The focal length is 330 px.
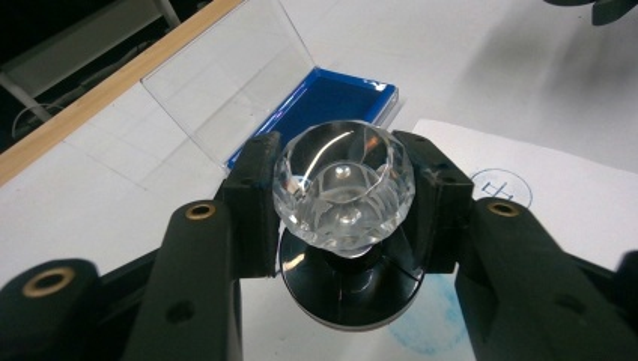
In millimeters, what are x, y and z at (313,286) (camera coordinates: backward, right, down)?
(-102, -2, 33)

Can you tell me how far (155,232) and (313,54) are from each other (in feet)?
0.792

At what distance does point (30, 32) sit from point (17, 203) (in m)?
1.463

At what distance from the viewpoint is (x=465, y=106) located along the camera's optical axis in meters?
0.271

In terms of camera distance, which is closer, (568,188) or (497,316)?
(497,316)

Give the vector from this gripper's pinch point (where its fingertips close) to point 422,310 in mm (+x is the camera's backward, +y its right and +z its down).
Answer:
(-76, 53, 78)

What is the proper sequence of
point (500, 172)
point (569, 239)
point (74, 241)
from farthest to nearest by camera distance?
point (74, 241) > point (500, 172) > point (569, 239)

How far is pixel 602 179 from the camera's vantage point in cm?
21.1

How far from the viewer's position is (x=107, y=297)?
0.217ft

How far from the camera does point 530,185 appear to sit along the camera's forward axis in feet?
0.713

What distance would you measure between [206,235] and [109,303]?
0.077ft

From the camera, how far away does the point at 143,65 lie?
45.4 cm

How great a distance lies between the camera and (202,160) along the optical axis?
0.954 ft

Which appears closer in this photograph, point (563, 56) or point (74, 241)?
point (74, 241)

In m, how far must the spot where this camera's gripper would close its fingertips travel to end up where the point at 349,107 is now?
0.179

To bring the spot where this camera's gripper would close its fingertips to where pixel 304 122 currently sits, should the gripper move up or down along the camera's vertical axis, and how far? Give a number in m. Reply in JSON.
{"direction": "up", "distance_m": 0.044}

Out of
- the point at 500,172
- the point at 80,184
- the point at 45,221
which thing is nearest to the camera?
the point at 500,172

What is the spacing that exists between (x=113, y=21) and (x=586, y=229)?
190.2cm

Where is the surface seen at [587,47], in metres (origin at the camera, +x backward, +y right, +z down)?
(-0.287, 0.237, -0.119)

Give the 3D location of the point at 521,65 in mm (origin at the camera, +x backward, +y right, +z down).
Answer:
(-289, 180, -103)

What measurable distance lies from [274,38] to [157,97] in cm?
11.8

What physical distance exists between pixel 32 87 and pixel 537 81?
1775 millimetres

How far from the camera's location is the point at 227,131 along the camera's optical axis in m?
0.307

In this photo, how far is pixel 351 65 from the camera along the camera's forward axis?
0.335m

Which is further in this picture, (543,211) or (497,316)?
(543,211)

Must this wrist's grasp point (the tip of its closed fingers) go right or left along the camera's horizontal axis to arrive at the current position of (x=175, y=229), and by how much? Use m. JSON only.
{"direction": "left", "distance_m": 0.036}

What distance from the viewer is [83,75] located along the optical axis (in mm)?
1579
